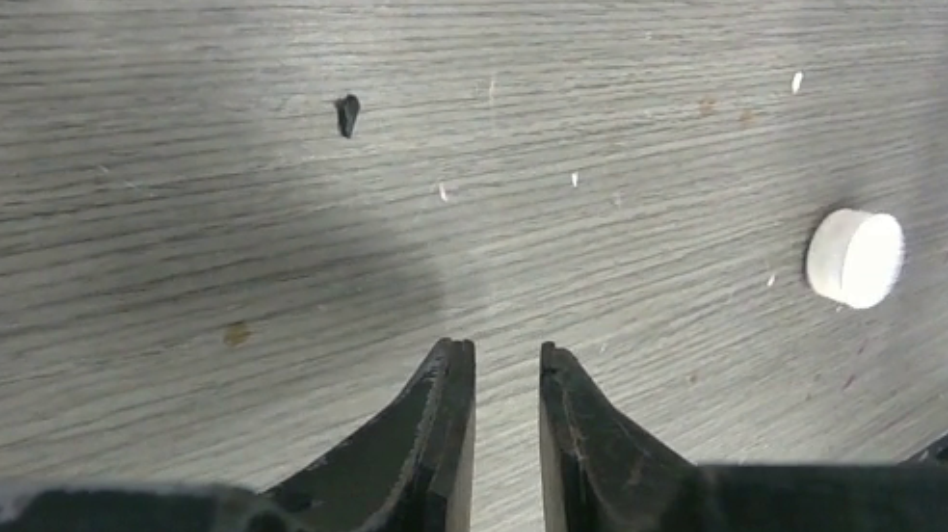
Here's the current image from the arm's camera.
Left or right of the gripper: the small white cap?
right
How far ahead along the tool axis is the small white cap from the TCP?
about 74 mm
